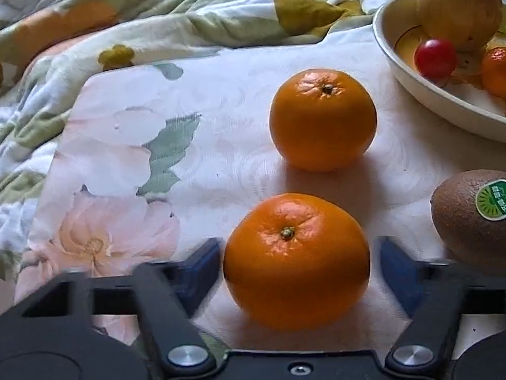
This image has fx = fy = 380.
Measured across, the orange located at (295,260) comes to 5.1 cm.
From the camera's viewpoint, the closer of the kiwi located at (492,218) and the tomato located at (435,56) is the kiwi.
